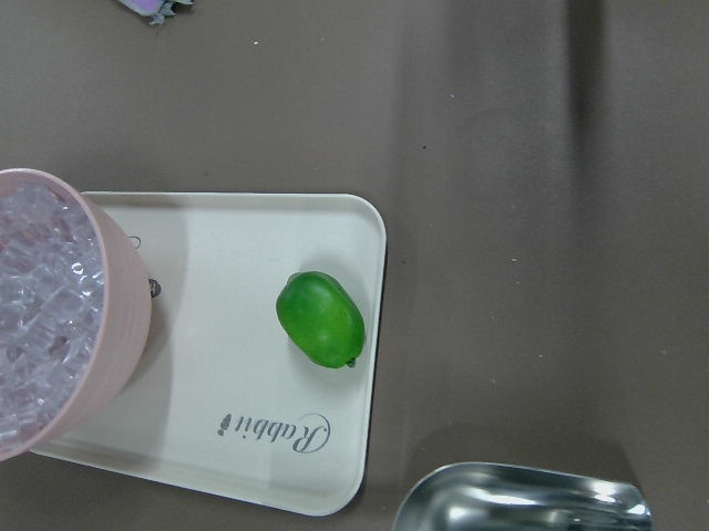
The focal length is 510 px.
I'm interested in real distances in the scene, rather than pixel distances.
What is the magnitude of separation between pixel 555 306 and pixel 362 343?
12.7 centimetres

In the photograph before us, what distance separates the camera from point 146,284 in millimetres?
368

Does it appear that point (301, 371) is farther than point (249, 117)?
No

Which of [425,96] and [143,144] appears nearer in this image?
[425,96]

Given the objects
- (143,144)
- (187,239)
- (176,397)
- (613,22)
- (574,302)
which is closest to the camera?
(574,302)

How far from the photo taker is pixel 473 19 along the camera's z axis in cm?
38.6

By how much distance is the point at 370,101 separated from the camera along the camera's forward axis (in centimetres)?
39.9

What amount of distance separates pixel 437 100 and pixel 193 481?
0.335 meters

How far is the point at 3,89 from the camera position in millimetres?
532

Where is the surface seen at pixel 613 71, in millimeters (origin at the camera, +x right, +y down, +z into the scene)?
(175, -131, 348)

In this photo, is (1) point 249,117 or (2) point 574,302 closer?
(2) point 574,302

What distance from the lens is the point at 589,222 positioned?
1.095 feet

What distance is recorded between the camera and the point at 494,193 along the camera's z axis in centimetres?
35.6

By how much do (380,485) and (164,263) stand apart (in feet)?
0.803

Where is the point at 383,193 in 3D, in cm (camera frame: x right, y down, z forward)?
(2.1, -5.3, 38.1)

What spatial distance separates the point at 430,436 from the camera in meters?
0.338

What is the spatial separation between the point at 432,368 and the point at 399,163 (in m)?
0.152

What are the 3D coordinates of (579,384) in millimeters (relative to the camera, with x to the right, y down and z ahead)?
(139, 75, 317)

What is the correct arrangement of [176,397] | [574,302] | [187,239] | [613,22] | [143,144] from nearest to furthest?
1. [574,302]
2. [613,22]
3. [176,397]
4. [187,239]
5. [143,144]

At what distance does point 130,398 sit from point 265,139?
0.776 feet

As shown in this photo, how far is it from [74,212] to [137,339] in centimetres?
11.0

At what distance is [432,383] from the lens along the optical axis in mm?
344

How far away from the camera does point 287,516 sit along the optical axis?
35.4cm
